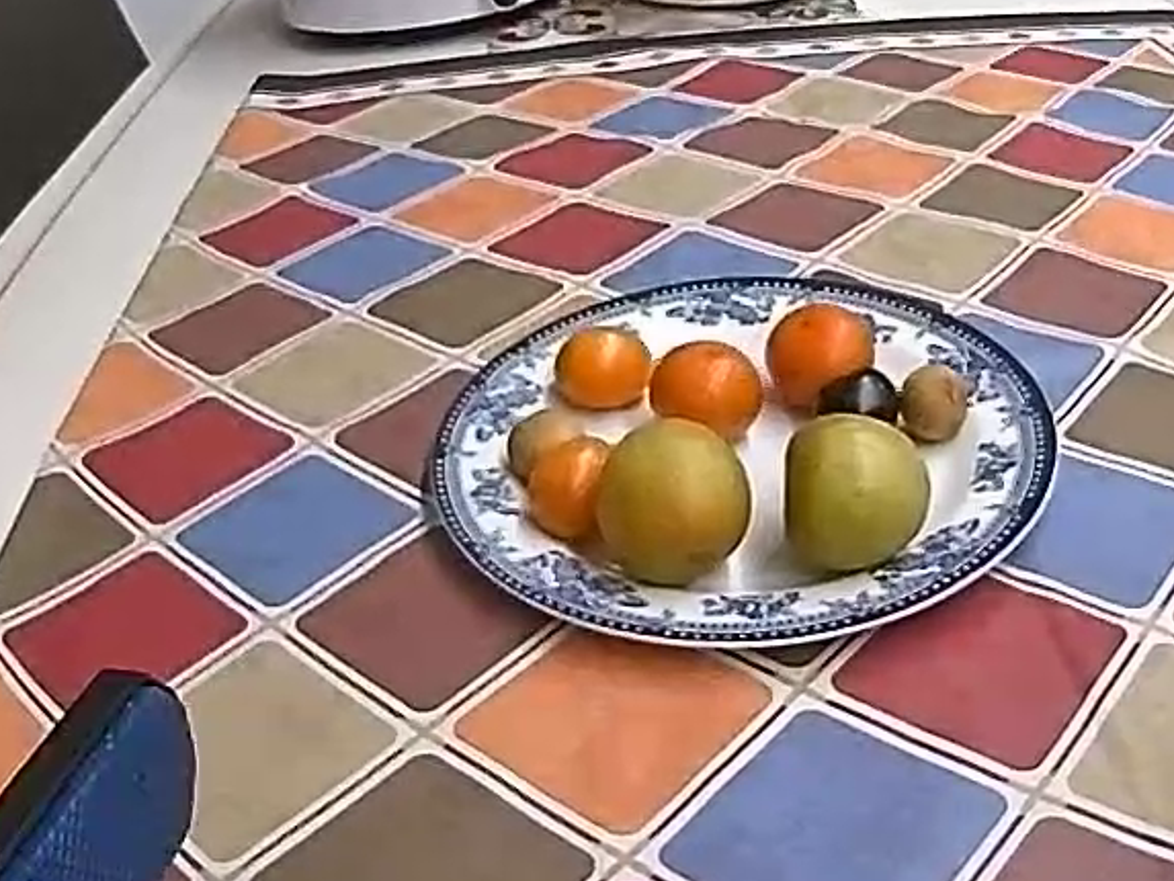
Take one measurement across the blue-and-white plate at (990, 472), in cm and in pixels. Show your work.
Real size ≈ 21.8 cm
Opposite edges: (431, 462), (1054, 462)
Size in pixels = 1054 - 431 = 623 px
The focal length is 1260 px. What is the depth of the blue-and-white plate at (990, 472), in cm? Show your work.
Distance from the camera = focal length · real size / size in pixels = 1260 · 21.8 / 623 = 44.1 cm
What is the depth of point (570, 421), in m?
0.435
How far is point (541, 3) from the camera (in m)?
1.026
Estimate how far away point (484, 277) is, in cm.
59.3
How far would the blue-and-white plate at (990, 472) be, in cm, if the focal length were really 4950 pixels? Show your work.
Distance from the camera = focal length · real size / size in pixels = 4950 · 21.8 / 623 = 173.2 cm
